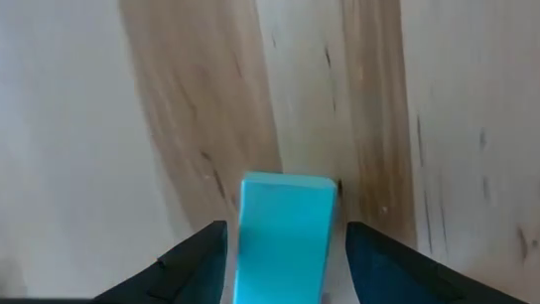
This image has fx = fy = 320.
- the teal block near <281, 262> lateral position vs fingertips (mm): left 4
